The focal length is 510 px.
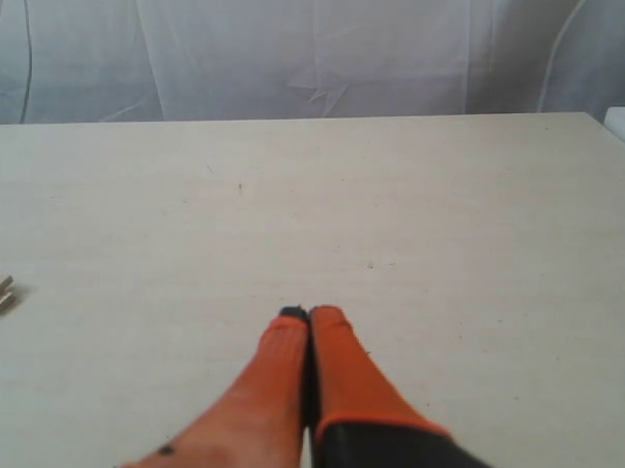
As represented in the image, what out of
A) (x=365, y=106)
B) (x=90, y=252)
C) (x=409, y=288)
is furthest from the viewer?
(x=365, y=106)

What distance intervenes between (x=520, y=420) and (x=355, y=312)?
0.414 feet

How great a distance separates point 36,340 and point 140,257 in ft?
0.34

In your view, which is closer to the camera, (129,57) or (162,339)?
(162,339)

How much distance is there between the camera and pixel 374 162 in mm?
578

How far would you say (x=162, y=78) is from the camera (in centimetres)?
79.0

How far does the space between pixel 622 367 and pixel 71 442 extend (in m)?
0.34

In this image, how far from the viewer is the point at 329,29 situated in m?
0.73

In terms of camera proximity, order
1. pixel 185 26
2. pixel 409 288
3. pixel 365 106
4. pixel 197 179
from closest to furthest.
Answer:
pixel 409 288, pixel 197 179, pixel 185 26, pixel 365 106

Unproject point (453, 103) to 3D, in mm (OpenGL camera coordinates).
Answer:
(220, 204, -788)

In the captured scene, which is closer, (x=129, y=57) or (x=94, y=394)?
(x=94, y=394)

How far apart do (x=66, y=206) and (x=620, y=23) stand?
75.5 centimetres

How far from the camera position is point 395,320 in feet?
1.22

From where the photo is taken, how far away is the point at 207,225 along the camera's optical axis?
0.48 meters

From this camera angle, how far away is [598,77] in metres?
0.75

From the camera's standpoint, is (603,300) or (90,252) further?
(90,252)

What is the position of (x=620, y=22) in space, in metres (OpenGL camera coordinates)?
(0.432, 0.297, -0.704)

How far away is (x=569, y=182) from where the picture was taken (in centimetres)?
52.6

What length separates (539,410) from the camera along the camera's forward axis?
30.9cm

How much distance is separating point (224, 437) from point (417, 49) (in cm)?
75.6

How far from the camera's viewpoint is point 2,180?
56.1cm

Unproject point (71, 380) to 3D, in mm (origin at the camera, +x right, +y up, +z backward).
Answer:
(-155, -94, -336)

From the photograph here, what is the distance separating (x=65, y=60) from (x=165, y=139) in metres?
0.28
